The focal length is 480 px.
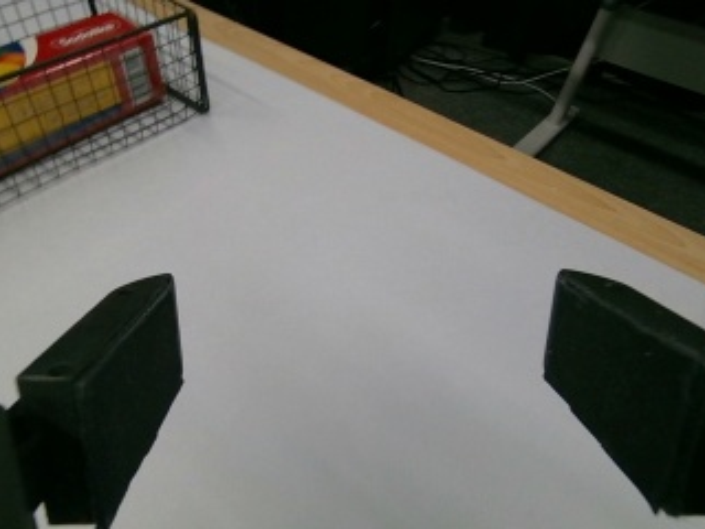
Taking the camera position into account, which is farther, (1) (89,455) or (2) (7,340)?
(2) (7,340)

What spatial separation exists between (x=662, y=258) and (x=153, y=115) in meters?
0.39

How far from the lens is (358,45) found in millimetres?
1613

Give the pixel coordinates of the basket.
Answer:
[177,60]

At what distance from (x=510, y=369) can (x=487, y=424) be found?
0.113 feet

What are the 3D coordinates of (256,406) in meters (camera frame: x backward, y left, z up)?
(-0.223, 0.045, -0.067)

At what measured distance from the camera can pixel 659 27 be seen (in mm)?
1328

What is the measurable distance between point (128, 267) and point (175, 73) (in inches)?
8.47

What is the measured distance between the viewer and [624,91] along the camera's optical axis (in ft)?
6.05

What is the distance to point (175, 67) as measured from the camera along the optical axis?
0.41 meters

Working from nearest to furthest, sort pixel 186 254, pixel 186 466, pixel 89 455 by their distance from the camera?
pixel 89 455, pixel 186 466, pixel 186 254

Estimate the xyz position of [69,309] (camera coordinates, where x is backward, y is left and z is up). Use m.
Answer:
(-0.246, 0.151, -0.024)

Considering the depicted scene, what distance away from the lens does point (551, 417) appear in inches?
9.33

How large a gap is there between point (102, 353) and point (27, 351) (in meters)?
0.21

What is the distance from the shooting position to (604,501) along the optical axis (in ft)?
0.70

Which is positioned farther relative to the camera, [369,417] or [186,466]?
[369,417]

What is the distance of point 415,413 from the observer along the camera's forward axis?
0.756 feet

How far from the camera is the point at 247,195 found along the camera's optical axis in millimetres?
317
